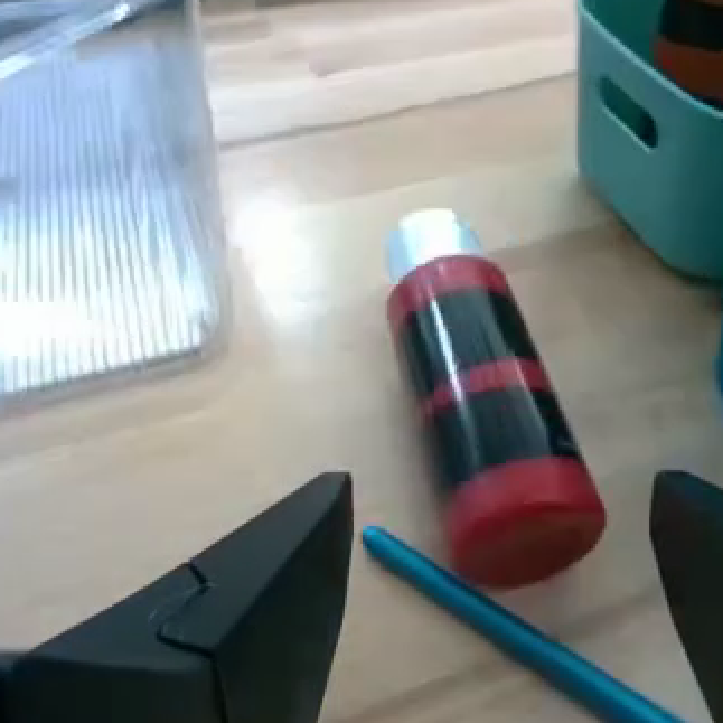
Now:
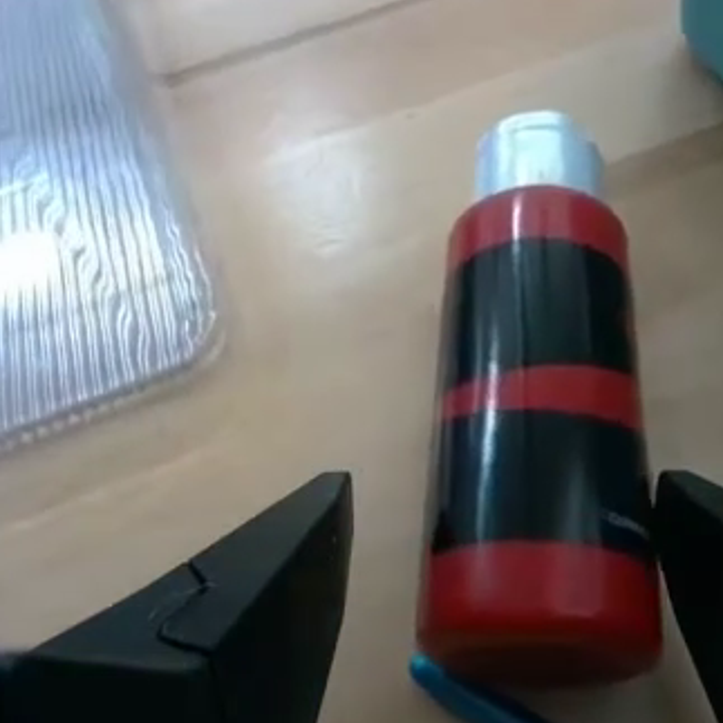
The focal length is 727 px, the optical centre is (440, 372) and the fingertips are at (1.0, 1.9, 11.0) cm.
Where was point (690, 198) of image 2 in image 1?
[579, 273]
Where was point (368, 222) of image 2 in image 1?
[338, 269]
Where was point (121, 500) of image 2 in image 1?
[140, 439]
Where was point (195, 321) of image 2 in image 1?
[203, 324]
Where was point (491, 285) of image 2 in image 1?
[432, 322]
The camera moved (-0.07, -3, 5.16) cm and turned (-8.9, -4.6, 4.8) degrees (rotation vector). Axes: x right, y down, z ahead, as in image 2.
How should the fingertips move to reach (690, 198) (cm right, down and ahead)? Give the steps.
Match in image 1: (579, 273)
Lens distortion: small
Without the rotation = (579, 273) rotated by (8.9, 4.6, -4.8) degrees = (633, 137)
Parallax in y = 137 - 198 = -61 px
Pixels from centre = 137 - 372 = -235 px
Depth = (focal length × move down - pixels from centre × move ahead) / parallax = (727 × (-3) - (-235) × 5.16) / (-61) = (-2181 - (-1212.6)) / (-61) = -968.4 / (-61) = 15.9 cm
Right of the camera = (x - centre x) × depth / focal length = (690 - 440) × 15.9 / 727 = 5.5 cm
Down from the camera = (y - centre y) × depth / focal length = (198 - 372) × 15.9 / 727 = -3.8 cm
From the fingertips = (right, down, depth) - fingertips = (5.5, -3.8, 15.9) - (1.0, 1.9, 11.0) = (4.5, -5.7, 4.9) cm
Would the fingertips close on that exact spot? no
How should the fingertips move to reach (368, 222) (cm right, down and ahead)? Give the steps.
Match in image 1: (338, 269)
Lens distortion: small
Without the rotation = (338, 269) rotated by (8.9, 4.6, -4.8) degrees = (381, 159)
Parallax in y = 159 - 222 = -63 px
Pixels from centre = 159 - 372 = -213 px
Depth = (focal length × move down - pixels from centre × move ahead) / parallax = (727 × (-3) - (-213) × 5.16) / (-63) = (-2181 - (-1099.08)) / (-63) = -1081.92 / (-63) = 17.2 cm
Right of the camera = (x - centre x) × depth / focal length = (368 - 440) × 17.2 / 727 = -1.7 cm
Down from the camera = (y - centre y) × depth / focal length = (222 - 372) × 17.2 / 727 = -3.5 cm
From the fingertips = (right, down, depth) - fingertips = (-1.7, -3.5, 17.2) - (1.0, 1.9, 11.0) = (-2.7, -5.4, 6.2) cm
Would the fingertips close on that exact spot? no
